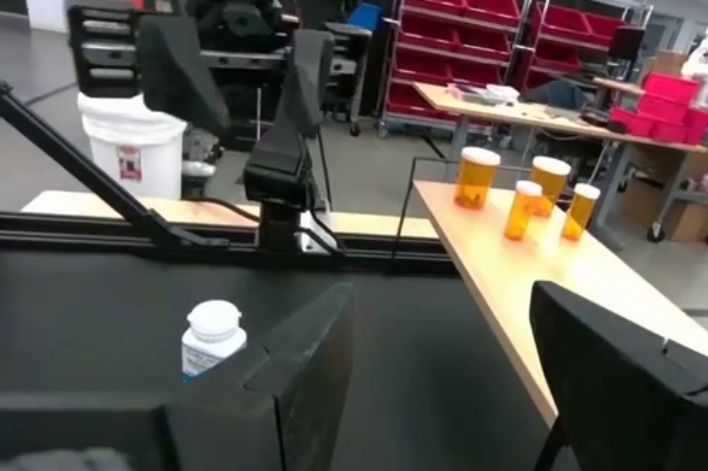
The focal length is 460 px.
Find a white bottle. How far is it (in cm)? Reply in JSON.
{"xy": [214, 338], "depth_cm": 39.0}
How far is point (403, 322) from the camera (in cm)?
57.3
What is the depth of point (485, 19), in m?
4.25
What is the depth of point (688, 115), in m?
2.76
